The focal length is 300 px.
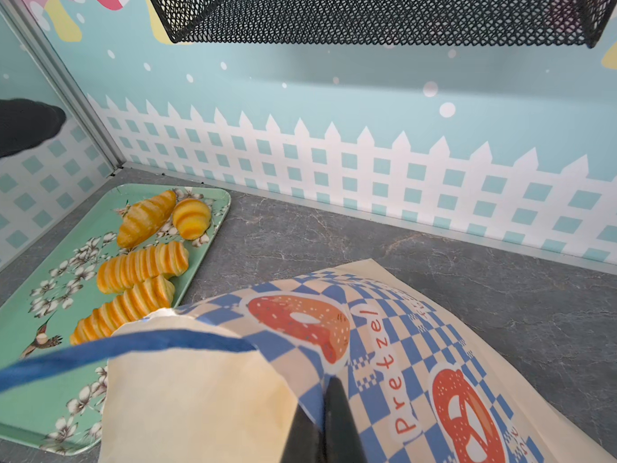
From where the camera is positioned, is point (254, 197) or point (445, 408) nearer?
point (445, 408)

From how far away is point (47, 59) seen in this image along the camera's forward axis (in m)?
0.660

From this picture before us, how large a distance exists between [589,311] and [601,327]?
0.022m

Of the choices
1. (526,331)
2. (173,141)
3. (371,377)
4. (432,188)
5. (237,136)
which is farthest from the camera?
(173,141)

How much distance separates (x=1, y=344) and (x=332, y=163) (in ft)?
1.991

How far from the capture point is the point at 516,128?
39.1 cm

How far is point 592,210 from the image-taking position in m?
0.419

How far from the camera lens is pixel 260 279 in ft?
1.688

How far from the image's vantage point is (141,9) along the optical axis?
51.6 centimetres

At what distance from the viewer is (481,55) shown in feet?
1.165

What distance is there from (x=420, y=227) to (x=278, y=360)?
0.502 meters

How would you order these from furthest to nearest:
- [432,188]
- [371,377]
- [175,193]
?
[175,193], [432,188], [371,377]

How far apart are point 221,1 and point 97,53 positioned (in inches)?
16.99

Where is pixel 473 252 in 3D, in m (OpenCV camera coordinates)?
(0.277, 0.032, 0.488)

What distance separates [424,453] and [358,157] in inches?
18.48

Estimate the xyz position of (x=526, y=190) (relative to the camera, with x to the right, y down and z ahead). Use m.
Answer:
(0.334, -0.059, 0.442)

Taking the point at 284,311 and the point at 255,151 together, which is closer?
the point at 284,311

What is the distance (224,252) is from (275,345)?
48.5cm

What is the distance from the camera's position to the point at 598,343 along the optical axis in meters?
0.375

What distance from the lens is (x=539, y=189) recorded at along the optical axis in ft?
1.415

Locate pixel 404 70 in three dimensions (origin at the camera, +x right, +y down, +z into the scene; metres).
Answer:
(0.133, -0.206, 0.404)

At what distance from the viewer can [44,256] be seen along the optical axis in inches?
24.59

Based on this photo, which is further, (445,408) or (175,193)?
(175,193)
